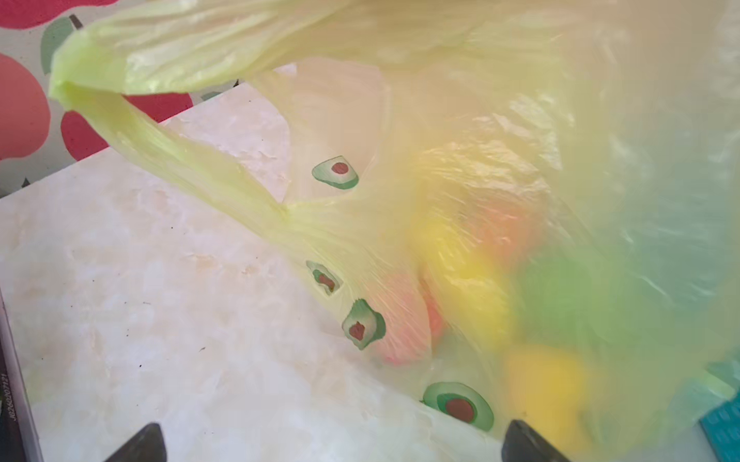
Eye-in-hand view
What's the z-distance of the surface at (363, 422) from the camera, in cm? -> The camera is 26.4 centimeters from the surface at (363, 422).
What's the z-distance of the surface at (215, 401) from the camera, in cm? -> The camera is 26.3 centimeters from the surface at (215, 401).
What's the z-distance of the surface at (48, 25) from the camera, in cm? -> The camera is 37.3 centimeters from the surface at (48, 25).
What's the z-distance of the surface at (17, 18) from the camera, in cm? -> The camera is 35.1 centimeters from the surface at (17, 18).
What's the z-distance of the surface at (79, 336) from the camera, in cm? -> The camera is 28.5 centimeters from the surface at (79, 336).
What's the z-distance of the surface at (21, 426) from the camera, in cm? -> The camera is 24.2 centimeters from the surface at (21, 426).
